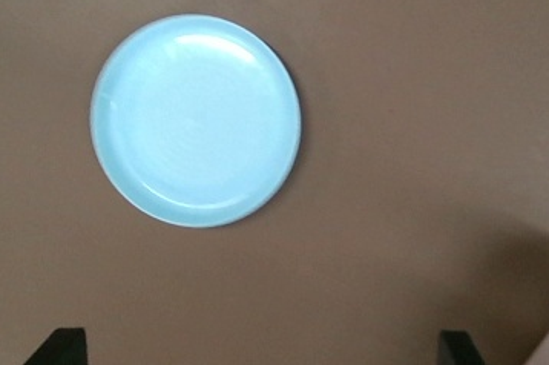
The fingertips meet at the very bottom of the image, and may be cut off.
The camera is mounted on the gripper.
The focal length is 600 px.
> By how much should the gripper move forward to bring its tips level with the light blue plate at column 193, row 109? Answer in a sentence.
The axial distance from the jaws to the light blue plate at column 193, row 109 is 374 millimeters.
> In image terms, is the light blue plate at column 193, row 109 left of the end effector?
Yes
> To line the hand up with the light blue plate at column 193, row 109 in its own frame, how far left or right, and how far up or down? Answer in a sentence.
Aligning the claw with the light blue plate at column 193, row 109 in the gripper's own frame takes 84 millimeters to the left and 56 millimeters up.
